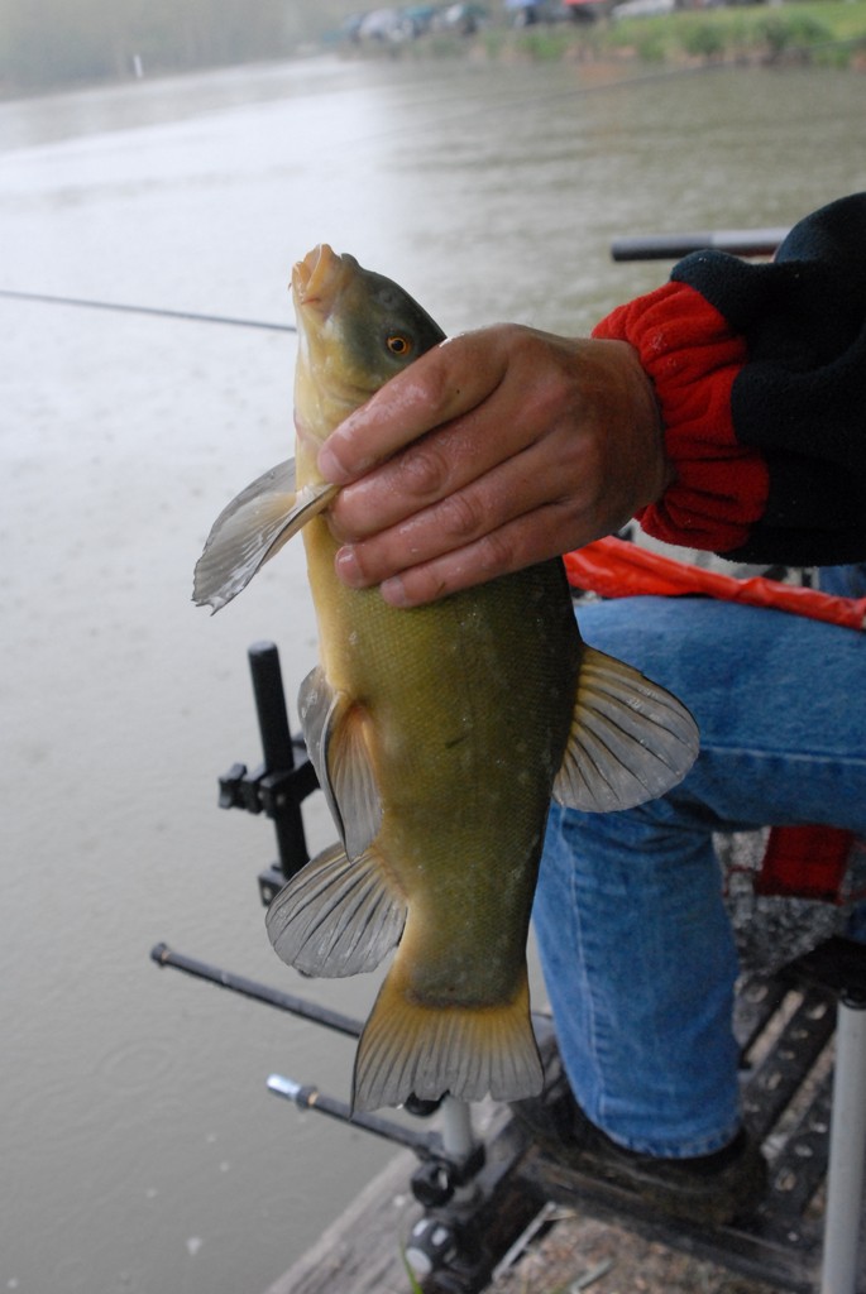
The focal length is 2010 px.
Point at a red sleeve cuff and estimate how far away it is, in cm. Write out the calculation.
Position in the image: (694, 417)
Edges: (665, 284), (722, 551)
Size in the image = sqrt((722 - 665)^2 + (551 - 284)^2) = 273 px
Actual size: about 14.0 cm
Depth = focal length * actual size / size in the image = 2010 * 14.0 / 273 = 103.1 cm
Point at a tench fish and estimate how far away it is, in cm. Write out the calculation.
Position in the image: (434, 738)
Edges: (349, 259), (492, 1093)
Size in the image = sqrt((492 - 349)^2 + (1093 - 259)^2) = 846 px
Actual size: about 39.7 cm
Depth = focal length * actual size / size in the image = 2010 * 39.7 / 846 = 94.3 cm
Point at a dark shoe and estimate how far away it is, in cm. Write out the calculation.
Position in the image: (649, 1173)
Edges: (511, 1108), (757, 1198)
Size in the image = sqrt((757 - 511)^2 + (1198 - 1108)^2) = 262 px
Actual size: about 16.2 cm
Depth = focal length * actual size / size in the image = 2010 * 16.2 / 262 = 124.3 cm
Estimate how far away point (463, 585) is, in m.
0.902
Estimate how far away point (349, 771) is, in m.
0.919
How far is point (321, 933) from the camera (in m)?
0.966
